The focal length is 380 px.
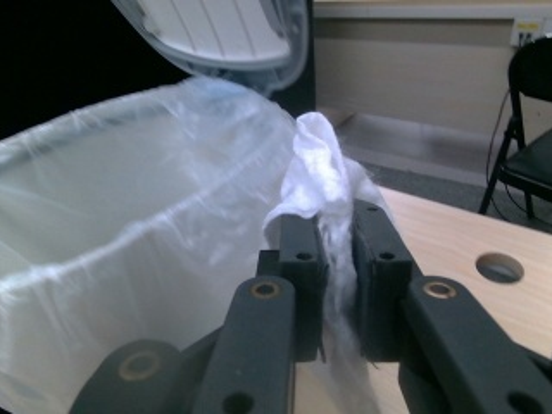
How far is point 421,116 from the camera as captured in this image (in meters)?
1.62

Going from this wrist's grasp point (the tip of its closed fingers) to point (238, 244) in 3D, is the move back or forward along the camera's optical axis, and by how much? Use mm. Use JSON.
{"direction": "forward", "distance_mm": 69}

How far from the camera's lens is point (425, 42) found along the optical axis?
1.43 m

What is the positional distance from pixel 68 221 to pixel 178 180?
0.09 m

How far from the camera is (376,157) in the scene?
189.6cm

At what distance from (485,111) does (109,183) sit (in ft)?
4.87

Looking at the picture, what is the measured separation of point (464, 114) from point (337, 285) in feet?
5.32

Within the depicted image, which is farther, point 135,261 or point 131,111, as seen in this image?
point 131,111

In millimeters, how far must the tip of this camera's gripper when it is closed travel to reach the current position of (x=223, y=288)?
86

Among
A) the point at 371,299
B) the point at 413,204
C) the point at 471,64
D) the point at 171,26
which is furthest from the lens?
the point at 471,64

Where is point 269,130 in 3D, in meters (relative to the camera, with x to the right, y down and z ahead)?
(-0.003, -0.047, 0.230)

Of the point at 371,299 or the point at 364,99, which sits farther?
the point at 364,99

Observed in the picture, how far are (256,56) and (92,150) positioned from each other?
0.16 m

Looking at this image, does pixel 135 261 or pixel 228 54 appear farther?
pixel 228 54

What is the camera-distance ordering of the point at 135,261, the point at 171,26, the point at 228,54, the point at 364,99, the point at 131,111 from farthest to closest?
the point at 364,99 → the point at 131,111 → the point at 171,26 → the point at 228,54 → the point at 135,261

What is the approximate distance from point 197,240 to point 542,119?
1.41m

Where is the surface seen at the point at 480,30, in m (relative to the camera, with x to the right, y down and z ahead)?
(0.718, -0.621, 1.272)

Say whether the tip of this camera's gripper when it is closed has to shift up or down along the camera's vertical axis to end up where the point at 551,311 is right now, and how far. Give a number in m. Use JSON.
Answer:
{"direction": "down", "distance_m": 0.096}

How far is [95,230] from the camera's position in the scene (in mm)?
318

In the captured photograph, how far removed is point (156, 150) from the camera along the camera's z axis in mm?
328

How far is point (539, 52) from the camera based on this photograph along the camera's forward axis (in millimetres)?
765

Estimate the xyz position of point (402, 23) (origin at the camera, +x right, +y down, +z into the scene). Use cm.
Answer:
(50.1, -72.5, 144.8)

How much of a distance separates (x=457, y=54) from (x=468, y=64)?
0.06 m

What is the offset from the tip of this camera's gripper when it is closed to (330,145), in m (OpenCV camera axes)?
(0.006, -0.031, 0.028)

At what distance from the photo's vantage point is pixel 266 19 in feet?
0.72

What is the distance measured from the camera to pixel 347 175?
123 mm

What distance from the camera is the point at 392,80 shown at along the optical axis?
1614 mm
